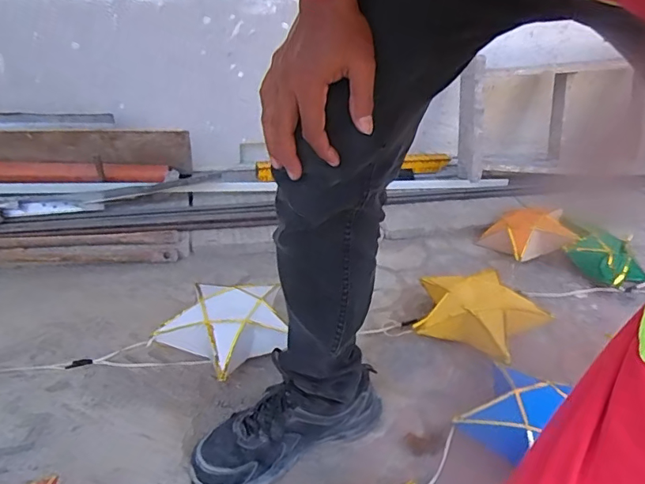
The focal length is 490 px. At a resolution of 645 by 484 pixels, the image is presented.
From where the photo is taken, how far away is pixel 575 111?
1.757 meters

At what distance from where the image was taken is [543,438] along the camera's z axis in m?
0.314

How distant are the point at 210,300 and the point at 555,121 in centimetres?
123.4

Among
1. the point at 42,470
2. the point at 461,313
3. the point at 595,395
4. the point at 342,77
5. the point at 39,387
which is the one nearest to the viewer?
the point at 595,395

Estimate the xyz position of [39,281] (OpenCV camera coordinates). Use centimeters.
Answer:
(-58.2, 8.1, 100.6)

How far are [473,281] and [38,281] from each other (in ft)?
2.932

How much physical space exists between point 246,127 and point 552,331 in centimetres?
98.2

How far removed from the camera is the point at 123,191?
3.971 feet

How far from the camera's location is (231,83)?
1.365 m

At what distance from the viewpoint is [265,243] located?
3.813 ft

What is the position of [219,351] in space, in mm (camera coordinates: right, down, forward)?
(-167, 177, 791)

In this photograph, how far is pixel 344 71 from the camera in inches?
16.96

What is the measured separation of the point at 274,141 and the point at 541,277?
921 mm

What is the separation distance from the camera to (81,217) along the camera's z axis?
1136 millimetres

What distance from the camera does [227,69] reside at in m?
1.346

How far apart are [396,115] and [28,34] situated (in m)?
1.108

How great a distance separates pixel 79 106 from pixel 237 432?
95.3cm

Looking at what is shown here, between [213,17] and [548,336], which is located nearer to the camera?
[548,336]

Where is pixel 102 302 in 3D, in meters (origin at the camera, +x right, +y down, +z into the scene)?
(-0.441, 0.121, 0.978)

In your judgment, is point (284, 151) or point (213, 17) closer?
point (284, 151)

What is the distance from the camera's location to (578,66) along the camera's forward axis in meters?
1.424

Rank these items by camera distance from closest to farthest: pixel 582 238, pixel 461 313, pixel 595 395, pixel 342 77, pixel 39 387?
pixel 595 395
pixel 342 77
pixel 39 387
pixel 461 313
pixel 582 238
